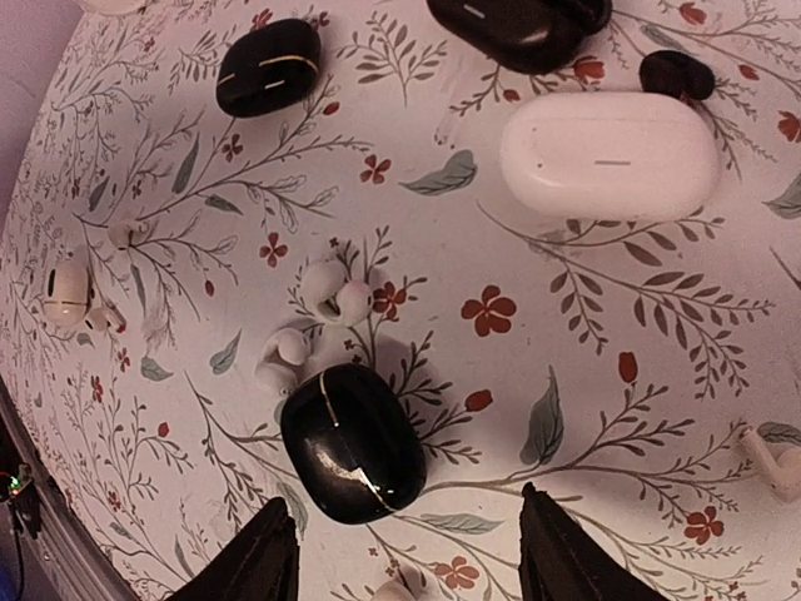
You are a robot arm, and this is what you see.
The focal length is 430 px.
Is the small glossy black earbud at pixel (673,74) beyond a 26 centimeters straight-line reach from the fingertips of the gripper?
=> no
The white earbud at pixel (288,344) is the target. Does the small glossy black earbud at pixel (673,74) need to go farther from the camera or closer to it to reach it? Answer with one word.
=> farther
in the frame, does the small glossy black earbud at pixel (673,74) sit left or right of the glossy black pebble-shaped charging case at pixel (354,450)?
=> right
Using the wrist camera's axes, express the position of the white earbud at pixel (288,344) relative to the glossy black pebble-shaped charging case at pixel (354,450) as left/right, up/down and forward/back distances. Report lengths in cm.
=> left 2.8 centimeters; up 2.9 centimeters; forward 3.0 centimeters
